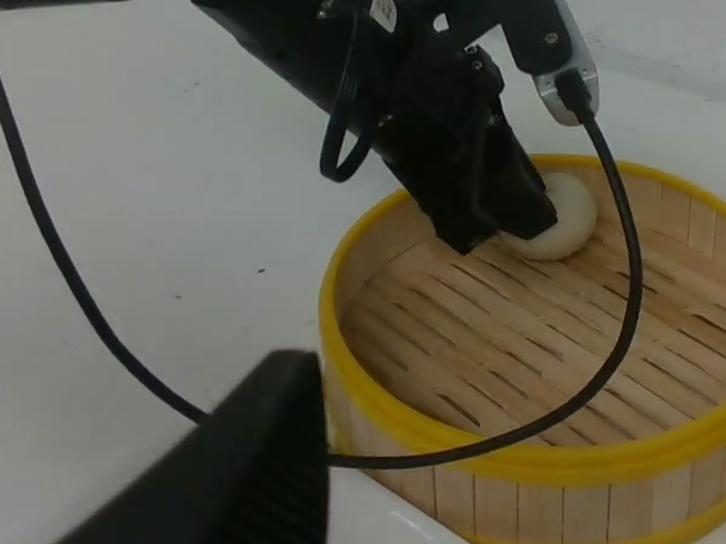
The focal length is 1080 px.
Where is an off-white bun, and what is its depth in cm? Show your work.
Pixel: (554, 246)
Edges: (528, 257), (585, 184)
Size in pixels = √((585 - 528)² + (257 - 184)²) = 93 px
Actual size ≈ 5.2 cm
Depth = focal length × actual size / size in pixels = 1080 × 5.2 / 93 = 60.4 cm
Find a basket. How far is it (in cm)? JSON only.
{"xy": [469, 336], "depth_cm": 55.6}
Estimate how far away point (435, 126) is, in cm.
48.1
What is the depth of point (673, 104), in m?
0.825
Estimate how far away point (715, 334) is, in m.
0.553
